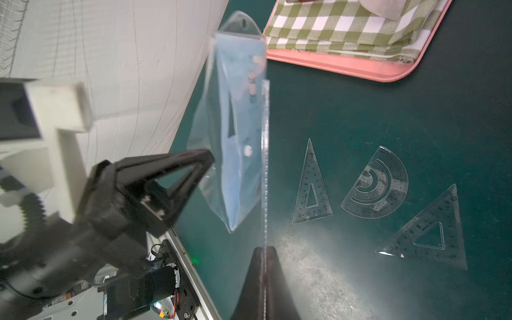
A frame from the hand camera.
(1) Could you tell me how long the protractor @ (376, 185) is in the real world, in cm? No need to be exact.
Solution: about 9 cm
